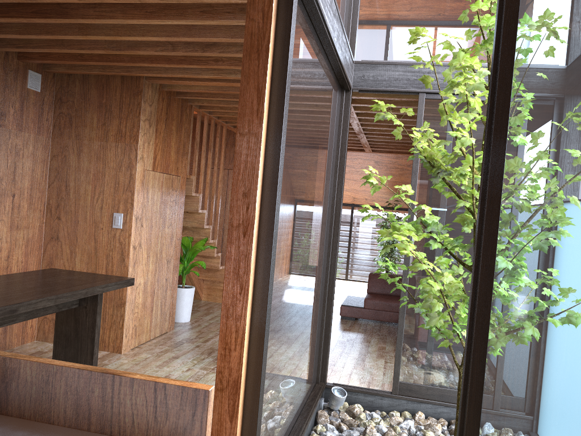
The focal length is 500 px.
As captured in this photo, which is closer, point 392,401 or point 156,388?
point 156,388

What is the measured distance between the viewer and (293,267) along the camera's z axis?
263 cm

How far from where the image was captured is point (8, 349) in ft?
13.3

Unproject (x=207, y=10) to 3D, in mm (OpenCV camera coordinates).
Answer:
(-486, -1126, 2693)

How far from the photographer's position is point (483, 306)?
1.68 meters

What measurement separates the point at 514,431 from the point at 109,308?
344 centimetres

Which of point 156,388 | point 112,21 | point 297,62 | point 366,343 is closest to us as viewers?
point 156,388

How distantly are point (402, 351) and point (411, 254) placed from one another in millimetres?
1709

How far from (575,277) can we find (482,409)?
0.53 meters

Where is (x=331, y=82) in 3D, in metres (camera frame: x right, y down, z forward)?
(0.22, -0.91, 3.31)

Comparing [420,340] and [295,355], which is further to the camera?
[420,340]

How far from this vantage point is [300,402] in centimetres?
325

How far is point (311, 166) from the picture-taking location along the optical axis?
2863 millimetres

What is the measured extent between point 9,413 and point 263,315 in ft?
2.97

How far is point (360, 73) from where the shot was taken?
151 inches

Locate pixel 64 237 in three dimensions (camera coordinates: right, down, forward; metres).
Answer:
(-2.00, 0.14, 4.31)

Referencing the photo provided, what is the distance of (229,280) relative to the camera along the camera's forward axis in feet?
6.03

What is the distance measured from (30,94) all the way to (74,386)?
3.66m

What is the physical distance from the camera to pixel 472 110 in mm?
2770

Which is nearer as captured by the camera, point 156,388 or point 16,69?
point 156,388

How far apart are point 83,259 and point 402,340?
2.71 meters

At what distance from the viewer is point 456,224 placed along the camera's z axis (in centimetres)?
371

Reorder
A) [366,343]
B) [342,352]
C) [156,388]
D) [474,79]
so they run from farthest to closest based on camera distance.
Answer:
[366,343]
[342,352]
[474,79]
[156,388]
